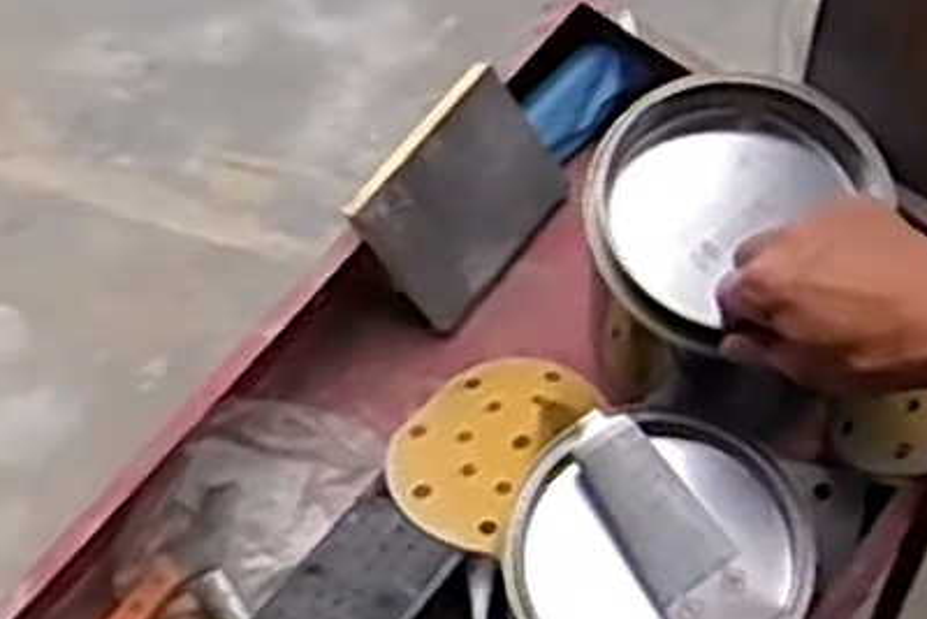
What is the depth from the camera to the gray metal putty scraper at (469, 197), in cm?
94.7
